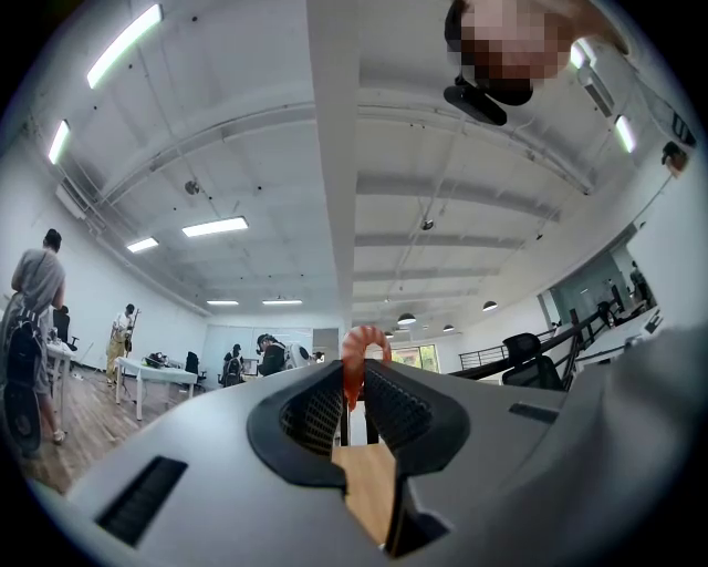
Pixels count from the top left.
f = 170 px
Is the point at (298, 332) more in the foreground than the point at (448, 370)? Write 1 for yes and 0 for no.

1

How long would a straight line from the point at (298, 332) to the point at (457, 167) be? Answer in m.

5.78 m.

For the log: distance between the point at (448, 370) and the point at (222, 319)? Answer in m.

9.40 m.

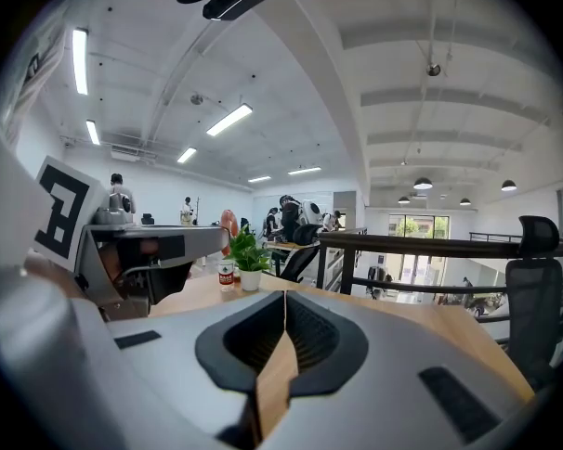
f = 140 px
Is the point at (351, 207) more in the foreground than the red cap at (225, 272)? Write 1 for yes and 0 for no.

0

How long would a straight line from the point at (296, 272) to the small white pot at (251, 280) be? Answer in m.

0.62 m.

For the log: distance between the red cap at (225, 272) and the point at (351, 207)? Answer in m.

5.16 m.

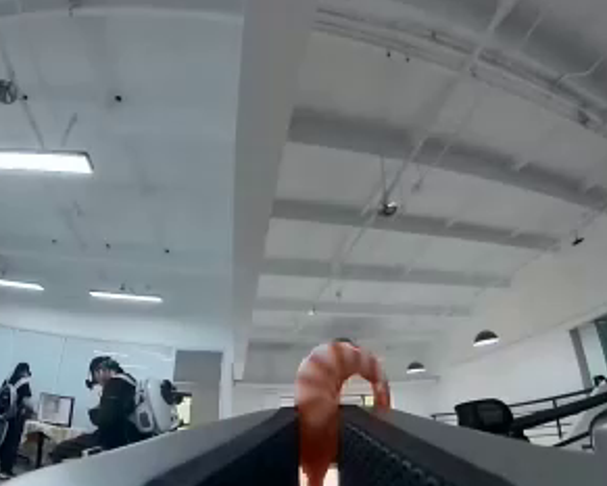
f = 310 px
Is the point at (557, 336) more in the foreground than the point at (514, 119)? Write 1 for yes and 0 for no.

0

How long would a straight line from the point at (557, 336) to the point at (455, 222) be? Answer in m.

3.43 m.

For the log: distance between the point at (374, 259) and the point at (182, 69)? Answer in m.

4.12 m.

